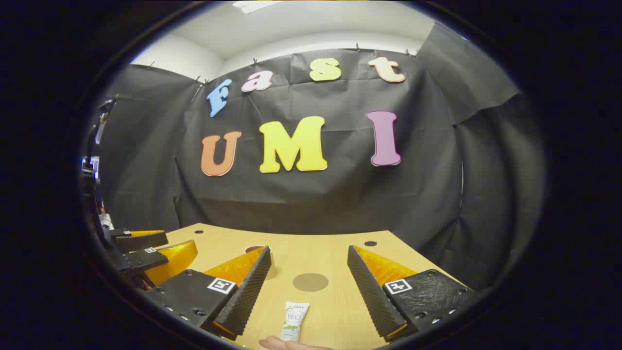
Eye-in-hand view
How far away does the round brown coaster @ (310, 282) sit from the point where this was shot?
The depth is 34.2 centimeters.
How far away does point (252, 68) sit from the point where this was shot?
The depth is 83.9 centimeters.
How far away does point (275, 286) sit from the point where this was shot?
The depth is 31.3 centimeters.
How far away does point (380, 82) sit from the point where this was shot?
The depth is 69.8 centimeters.
